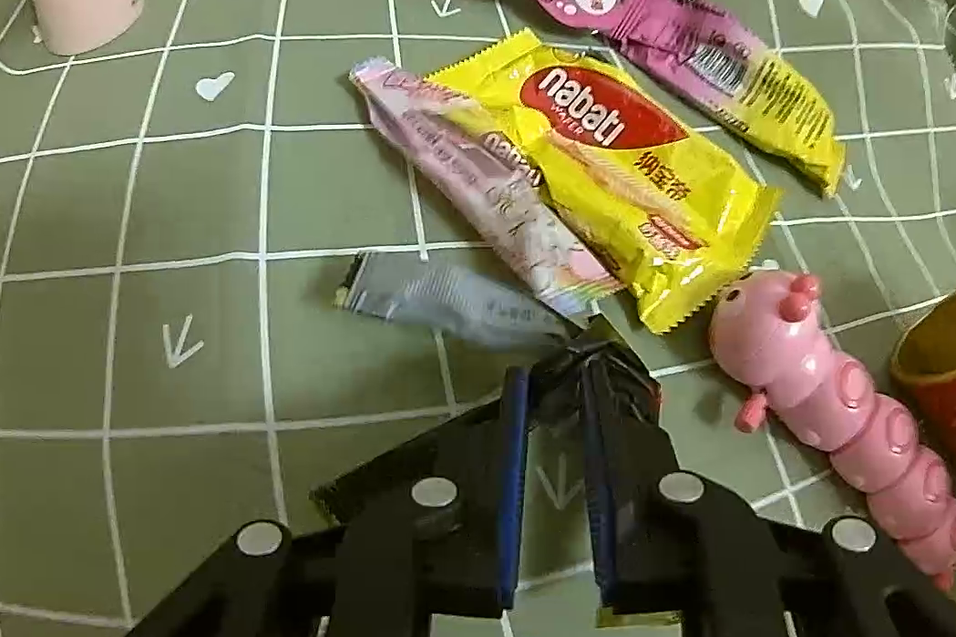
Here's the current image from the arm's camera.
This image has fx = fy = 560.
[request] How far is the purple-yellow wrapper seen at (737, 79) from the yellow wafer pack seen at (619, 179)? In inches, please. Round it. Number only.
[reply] 4
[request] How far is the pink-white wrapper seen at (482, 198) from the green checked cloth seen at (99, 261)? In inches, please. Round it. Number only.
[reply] 5
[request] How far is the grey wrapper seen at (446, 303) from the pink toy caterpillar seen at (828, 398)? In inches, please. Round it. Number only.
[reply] 5
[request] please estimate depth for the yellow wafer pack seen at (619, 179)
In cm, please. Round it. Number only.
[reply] 19
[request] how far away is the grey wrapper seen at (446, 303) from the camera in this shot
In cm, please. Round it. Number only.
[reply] 14
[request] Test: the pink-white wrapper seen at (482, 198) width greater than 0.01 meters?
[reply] yes
